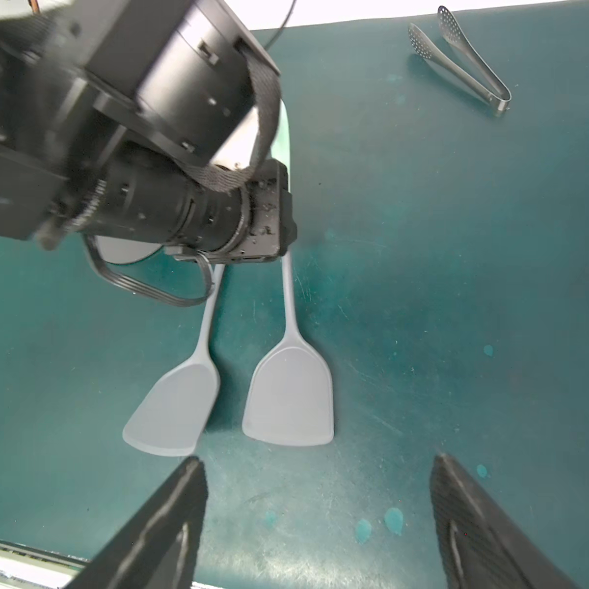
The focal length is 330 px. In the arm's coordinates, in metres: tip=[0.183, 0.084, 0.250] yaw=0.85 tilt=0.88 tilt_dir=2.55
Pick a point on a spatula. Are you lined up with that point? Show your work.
Spatula: at (163, 430)
Going straight down, the gripper lands at: (355, 451)
Offset right in the picture ≈ -0.189 m
Offset up in the picture ≈ 0.016 m
Picture right, in the arm's axes = (cos(yaw), sin(yaw)) = (cos(0.85), sin(0.85)) = (0.660, 0.751)
Picture up, in the arm's axes = (-sin(yaw), cos(yaw)) = (-0.751, 0.660)
Move = offset right * picture right + offset up * picture up = -0.189 * (0.660, 0.751) + 0.016 * (-0.751, 0.660) = (-0.137, -0.131) m
New position = tip + move = (0.183, 0.084) + (-0.137, -0.131) = (0.046, -0.047) m
Distance to move = sqrt((-0.137)^2 + (-0.131)^2) = 0.190 m
Lined up (within 0.02 m)? 0.190 >= 0.02, so no
